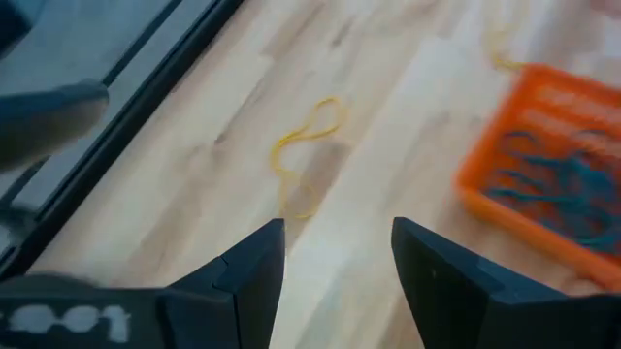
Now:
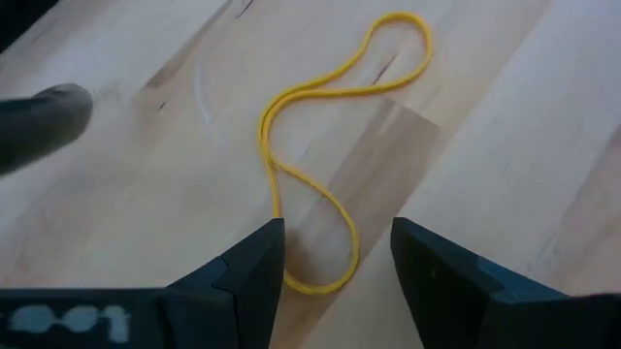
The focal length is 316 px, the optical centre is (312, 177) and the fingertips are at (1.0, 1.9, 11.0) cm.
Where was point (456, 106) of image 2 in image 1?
[356, 136]
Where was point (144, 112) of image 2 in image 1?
[215, 159]
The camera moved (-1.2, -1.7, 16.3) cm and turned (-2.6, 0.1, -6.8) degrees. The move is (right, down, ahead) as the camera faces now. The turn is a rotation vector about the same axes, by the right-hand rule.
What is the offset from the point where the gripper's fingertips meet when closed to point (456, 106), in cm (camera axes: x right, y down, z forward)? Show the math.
Match in image 1: (356, 136)
Lens distortion: small
Without the rotation = (356, 136) rotated by (2.6, -0.1, 6.8) degrees = (361, 127)
Shift in x = 361 - 456 = -95 px
Pixels from centre = 361 - 312 = 49 px
Depth = (focal length · move right - pixels from centre · move ahead) / shift = (316 · (-1.2) - 49 · 16.3) / (-95) = (-379.2 - 798.7) / (-95) = -1177.9 / (-95) = 12.4 cm
Right of the camera = (x - centre x) · depth / focal length = (456 - 312) · 12.4 / 316 = 5.7 cm
Down from the camera = (y - centre y) · depth / focal length = (106 - 177) · 12.4 / 316 = -2.8 cm
Offset = (right, down, depth) - fingertips = (5.7, -2.8, 12.4) - (1.0, 1.9, 11.0) = (4.7, -4.7, 1.4) cm
Between the fingers? no
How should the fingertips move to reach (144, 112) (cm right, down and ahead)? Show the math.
Match in image 1: (215, 159)
Lens distortion: small
Without the rotation = (215, 159) rotated by (2.6, -0.1, 6.8) degrees = (218, 133)
Shift in x = 218 - 144 = 74 px
Pixels from centre = 218 - 312 = -94 px
Depth = (focal length · move right - pixels from centre · move ahead) / shift = (316 · (-1.2) - (-94) · 16.3) / 74 = (-379.2 - (-1532.2)) / 74 = 1153 / 74 = 15.6 cm
Right of the camera ≈ -8.5 cm
Down from the camera ≈ -3.2 cm
Offset = (right, down, depth) - fingertips = (-8.5, -3.2, 15.6) - (1.0, 1.9, 11.0) = (-9.5, -5.1, 4.6) cm
Between the fingers? no
